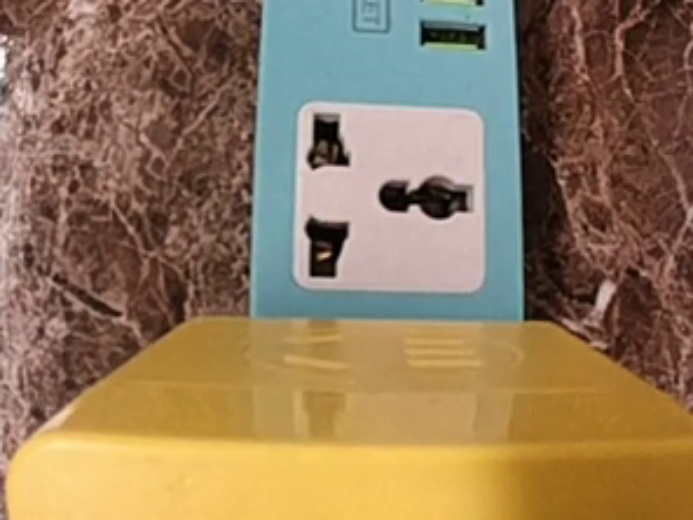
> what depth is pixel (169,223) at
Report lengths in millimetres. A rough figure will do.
168mm
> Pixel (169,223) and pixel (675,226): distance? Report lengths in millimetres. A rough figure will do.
115mm
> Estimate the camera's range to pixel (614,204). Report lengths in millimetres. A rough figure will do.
177mm
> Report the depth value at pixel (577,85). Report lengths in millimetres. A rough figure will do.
181mm
